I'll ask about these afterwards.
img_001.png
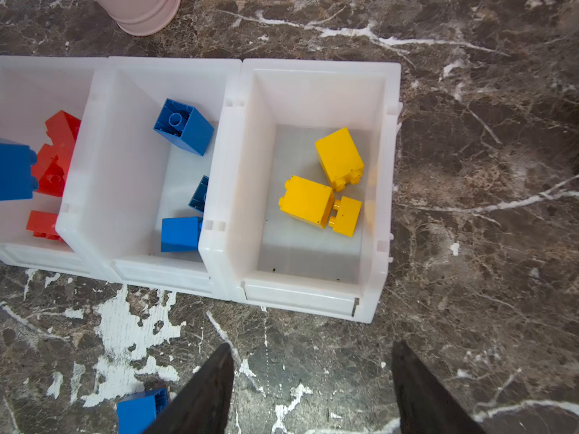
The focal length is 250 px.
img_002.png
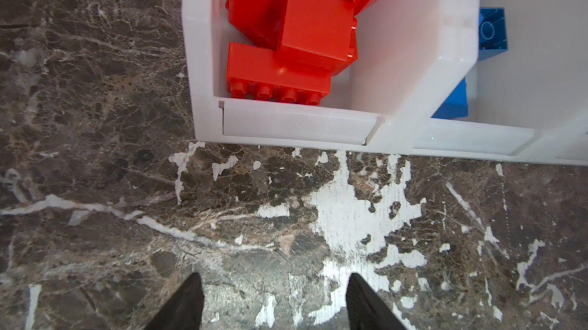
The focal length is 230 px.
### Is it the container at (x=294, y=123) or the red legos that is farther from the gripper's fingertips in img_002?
The red legos

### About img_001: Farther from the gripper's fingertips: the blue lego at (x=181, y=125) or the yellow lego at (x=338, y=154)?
The blue lego

